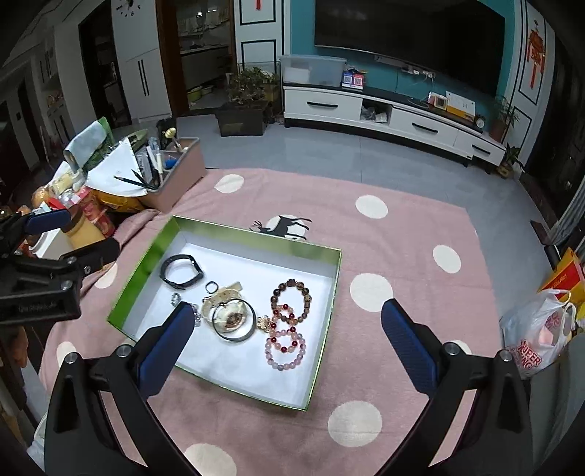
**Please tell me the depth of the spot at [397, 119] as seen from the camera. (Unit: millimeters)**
1407 millimeters

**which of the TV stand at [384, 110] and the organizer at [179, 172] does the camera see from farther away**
the TV stand

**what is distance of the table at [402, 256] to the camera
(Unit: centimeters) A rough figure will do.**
37 centimeters

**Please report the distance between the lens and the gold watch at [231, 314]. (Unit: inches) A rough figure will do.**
11 inches

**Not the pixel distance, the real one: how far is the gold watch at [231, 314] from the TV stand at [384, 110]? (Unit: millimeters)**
1831 millimeters

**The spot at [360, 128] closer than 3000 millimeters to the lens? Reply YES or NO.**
YES

